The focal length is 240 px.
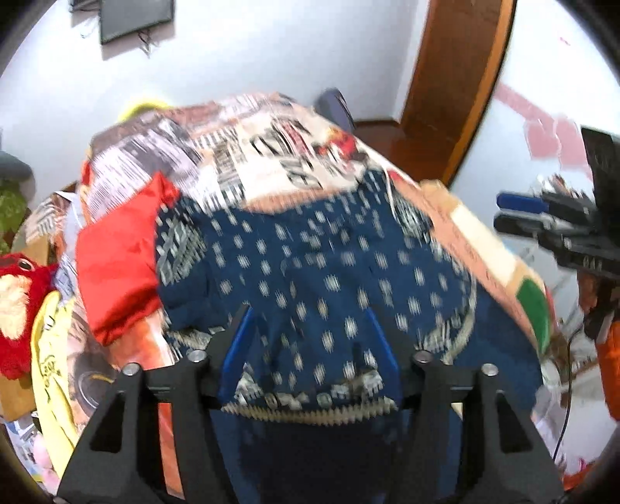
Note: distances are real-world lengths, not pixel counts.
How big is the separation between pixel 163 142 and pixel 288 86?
1183 mm

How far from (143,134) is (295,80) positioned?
122.4 centimetres

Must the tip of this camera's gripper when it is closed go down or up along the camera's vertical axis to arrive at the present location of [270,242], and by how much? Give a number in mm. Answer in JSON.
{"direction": "up", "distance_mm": 44}

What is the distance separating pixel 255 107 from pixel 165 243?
535 mm

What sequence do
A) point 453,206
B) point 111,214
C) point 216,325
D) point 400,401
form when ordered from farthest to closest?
point 453,206, point 111,214, point 216,325, point 400,401

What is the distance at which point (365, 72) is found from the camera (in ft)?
4.774

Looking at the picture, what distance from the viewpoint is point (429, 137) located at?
1.741m

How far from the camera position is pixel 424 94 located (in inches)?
61.46

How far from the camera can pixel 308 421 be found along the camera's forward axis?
6.28 inches

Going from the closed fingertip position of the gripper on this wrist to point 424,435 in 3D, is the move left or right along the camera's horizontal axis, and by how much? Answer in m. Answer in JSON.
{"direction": "right", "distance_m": 0.029}

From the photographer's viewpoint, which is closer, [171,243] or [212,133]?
[171,243]

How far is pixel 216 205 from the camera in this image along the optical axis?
0.390 m

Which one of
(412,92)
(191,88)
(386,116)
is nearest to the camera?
(191,88)

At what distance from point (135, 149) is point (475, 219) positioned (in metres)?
0.790

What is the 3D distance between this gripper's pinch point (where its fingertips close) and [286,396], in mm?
99

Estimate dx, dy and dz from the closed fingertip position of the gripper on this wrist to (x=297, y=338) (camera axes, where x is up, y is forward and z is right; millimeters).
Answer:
(-50, 88, -12)

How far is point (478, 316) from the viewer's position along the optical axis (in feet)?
0.755

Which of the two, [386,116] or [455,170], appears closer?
[455,170]

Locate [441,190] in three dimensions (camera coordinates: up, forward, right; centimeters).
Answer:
(13.8, 48.6, 30.6)

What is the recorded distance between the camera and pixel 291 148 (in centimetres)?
53.7

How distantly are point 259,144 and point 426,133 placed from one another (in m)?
1.859

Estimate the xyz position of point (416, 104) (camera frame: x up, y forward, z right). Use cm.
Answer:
(130.3, 168.2, 94.7)

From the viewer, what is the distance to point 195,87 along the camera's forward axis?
0.987 m

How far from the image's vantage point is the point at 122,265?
290mm

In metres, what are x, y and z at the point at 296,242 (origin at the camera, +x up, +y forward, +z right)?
(0.010, 0.298, -0.018)

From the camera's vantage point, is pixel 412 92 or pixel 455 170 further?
pixel 412 92

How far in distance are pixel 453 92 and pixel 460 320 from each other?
1973 mm
